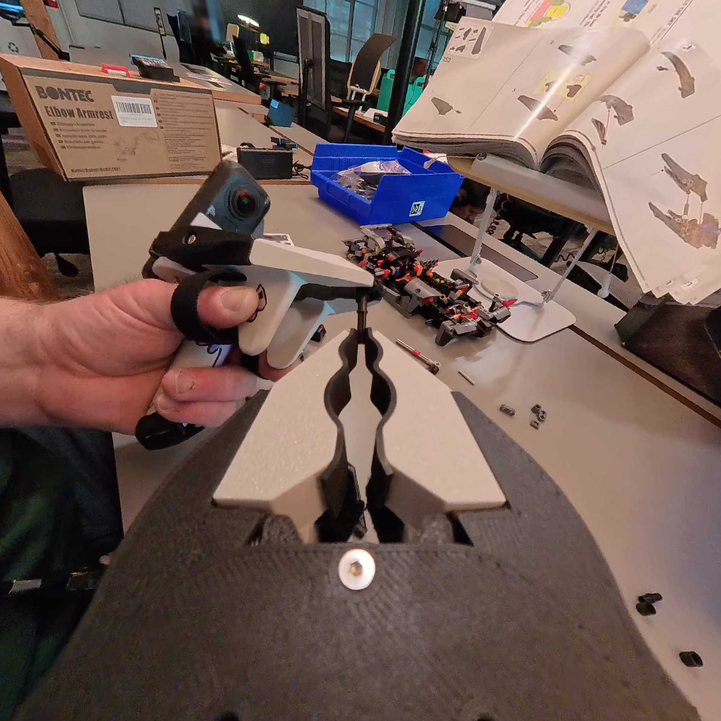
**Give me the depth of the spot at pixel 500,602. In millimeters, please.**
The spot at pixel 500,602 sits about 46 mm away.

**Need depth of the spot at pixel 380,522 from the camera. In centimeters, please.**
Approximately 22.4 cm.

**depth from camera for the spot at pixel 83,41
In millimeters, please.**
The camera is 4261 mm from the spot at pixel 83,41.

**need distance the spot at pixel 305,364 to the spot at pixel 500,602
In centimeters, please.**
About 8.0 cm apart.

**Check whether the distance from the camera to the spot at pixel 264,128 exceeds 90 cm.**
yes

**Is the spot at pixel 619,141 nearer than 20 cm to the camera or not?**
no

